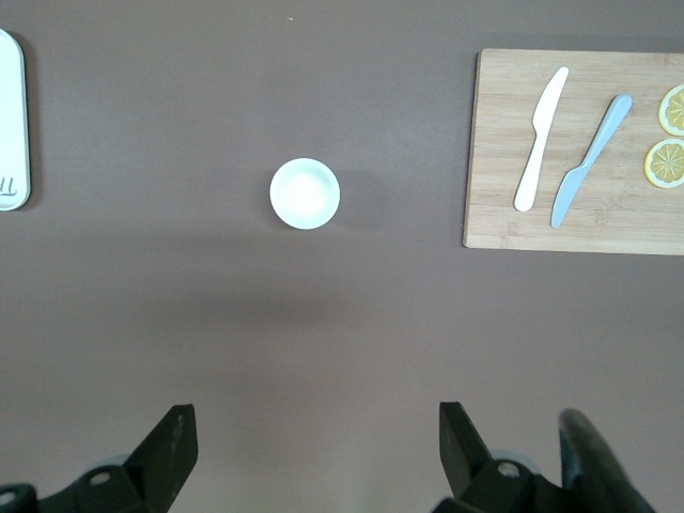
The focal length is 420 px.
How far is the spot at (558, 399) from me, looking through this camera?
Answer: Approximately 57.5 centimetres.
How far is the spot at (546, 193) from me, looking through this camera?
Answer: Approximately 50.9 centimetres.
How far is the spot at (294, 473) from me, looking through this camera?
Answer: Approximately 60.2 centimetres.
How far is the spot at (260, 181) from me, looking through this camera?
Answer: Approximately 52.9 centimetres.
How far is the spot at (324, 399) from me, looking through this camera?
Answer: Approximately 58.0 centimetres.
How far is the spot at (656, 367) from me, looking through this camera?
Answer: Approximately 56.4 centimetres.
